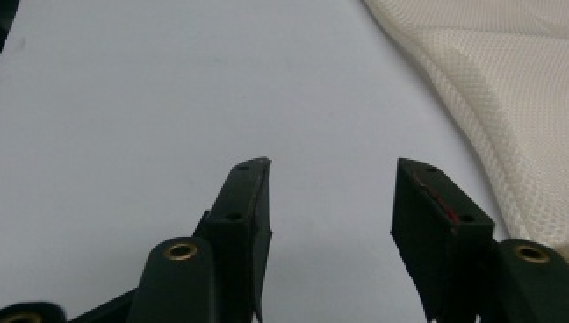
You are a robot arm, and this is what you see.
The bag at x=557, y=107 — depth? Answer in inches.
10.5 in
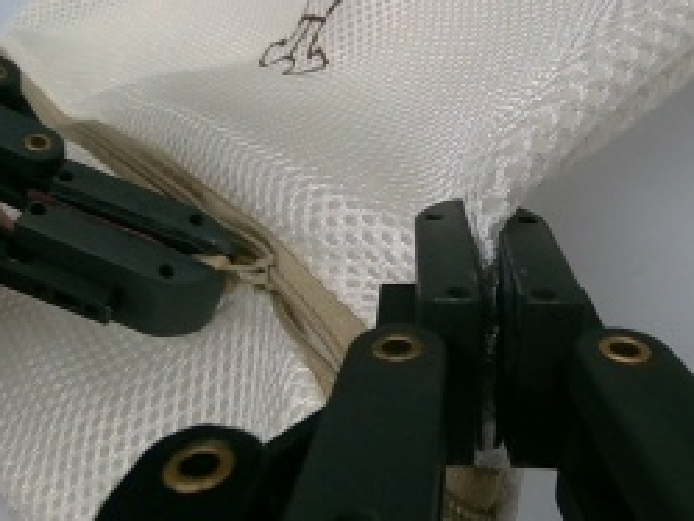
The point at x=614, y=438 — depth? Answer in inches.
2.3 in
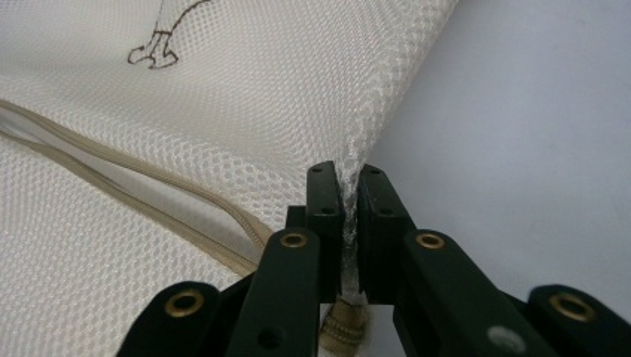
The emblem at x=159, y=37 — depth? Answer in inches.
8.2 in
